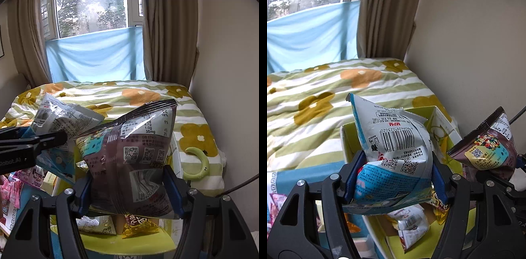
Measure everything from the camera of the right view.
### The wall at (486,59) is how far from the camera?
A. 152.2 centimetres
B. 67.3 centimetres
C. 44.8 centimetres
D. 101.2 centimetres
C.

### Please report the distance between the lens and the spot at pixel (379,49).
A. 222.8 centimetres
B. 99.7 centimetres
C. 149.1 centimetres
B.

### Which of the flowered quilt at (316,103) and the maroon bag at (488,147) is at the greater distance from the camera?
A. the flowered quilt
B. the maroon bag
A.

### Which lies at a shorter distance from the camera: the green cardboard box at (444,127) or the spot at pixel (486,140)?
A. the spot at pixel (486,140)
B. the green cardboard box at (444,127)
A.

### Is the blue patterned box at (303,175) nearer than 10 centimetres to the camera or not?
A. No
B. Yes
A.

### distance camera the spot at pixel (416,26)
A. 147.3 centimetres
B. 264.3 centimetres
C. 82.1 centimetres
C.

